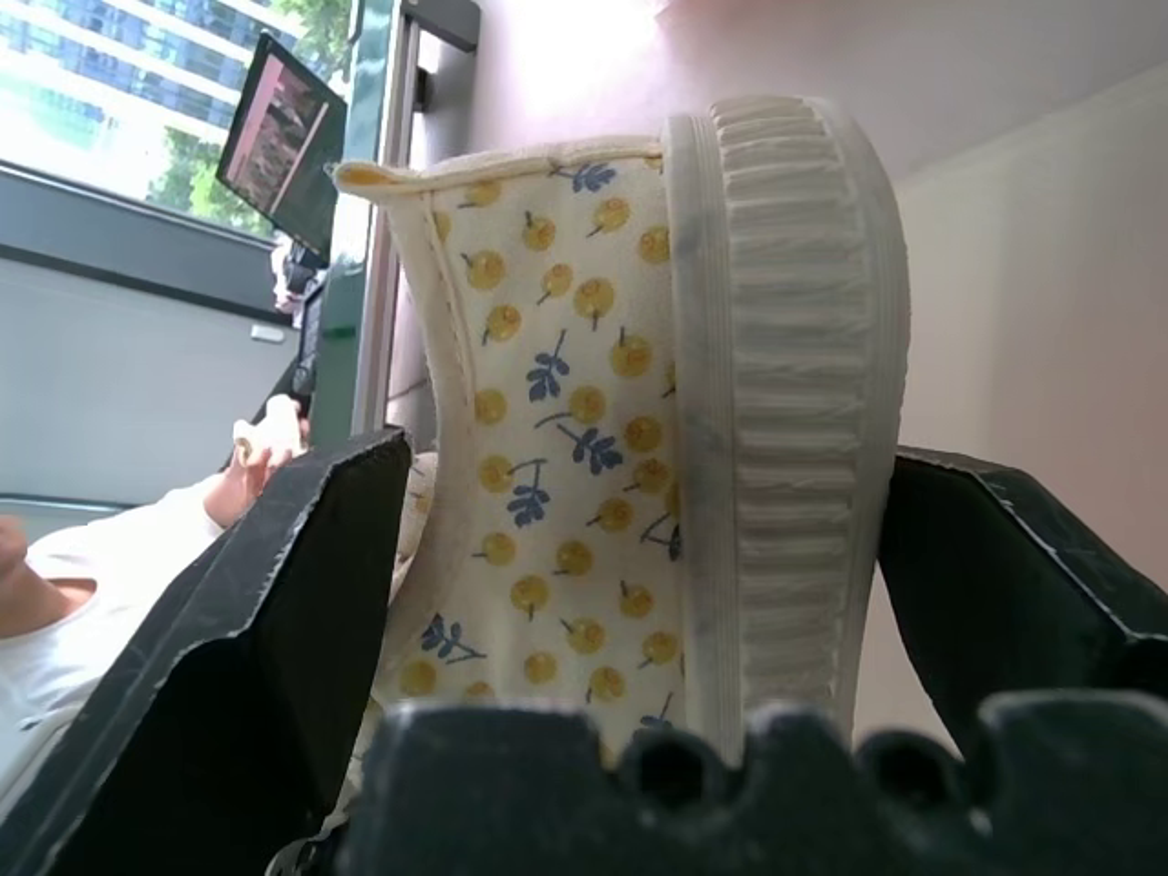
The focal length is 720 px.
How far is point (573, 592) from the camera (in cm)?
10.4
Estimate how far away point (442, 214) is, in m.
0.10
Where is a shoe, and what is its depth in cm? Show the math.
Location: (667, 320)
Opposite edges: (439, 452), (896, 418)
Span in pixels = √((896 − 439)² + (452 − 418)²) = 458 px
Physical span ≈ 6.3 cm
Depth = focal length × physical span ÷ span in pixels = 720 × 6.3 ÷ 458 = 9.9 cm
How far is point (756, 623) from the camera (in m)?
0.09
